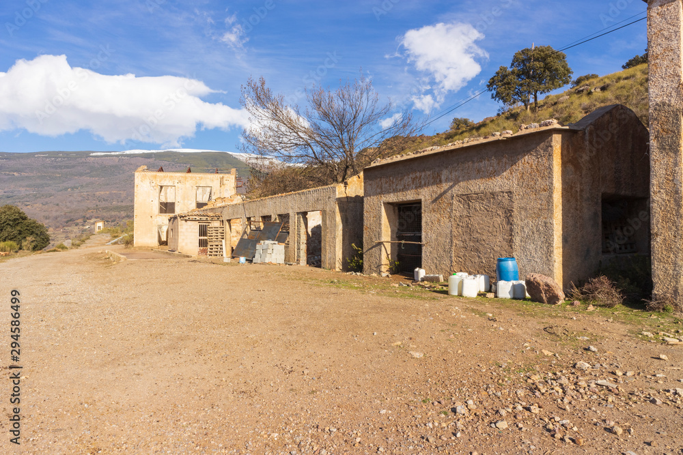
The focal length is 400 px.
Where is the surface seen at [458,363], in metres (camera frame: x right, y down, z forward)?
(1.25, 1.46, 4.24)

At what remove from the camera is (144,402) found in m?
3.39

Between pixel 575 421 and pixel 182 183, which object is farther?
pixel 182 183

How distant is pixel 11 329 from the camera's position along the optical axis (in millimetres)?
5691

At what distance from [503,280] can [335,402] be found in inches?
226

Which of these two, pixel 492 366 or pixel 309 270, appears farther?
pixel 309 270

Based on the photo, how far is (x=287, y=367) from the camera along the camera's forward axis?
419 centimetres

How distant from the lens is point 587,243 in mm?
8172

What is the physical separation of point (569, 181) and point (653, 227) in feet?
5.63

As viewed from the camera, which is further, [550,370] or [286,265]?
[286,265]

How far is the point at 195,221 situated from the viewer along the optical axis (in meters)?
23.8

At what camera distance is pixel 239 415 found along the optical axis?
3197 millimetres

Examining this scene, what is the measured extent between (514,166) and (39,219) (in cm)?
9213

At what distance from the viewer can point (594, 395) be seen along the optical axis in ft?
11.4

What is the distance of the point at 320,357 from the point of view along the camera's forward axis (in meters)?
4.45

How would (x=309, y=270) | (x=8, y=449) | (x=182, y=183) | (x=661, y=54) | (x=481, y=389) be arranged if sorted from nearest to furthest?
1. (x=8, y=449)
2. (x=481, y=389)
3. (x=661, y=54)
4. (x=309, y=270)
5. (x=182, y=183)

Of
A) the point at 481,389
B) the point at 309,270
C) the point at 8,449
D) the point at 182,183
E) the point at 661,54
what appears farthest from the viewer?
the point at 182,183

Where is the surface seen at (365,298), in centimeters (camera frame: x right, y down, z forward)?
(47, 141, 787)

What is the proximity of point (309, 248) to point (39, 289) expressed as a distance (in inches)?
371

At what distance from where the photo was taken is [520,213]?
824 centimetres

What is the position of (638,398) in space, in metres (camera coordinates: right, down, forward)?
(2.55, 1.47, 3.39)

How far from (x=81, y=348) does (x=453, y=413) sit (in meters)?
4.39

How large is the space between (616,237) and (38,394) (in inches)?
431
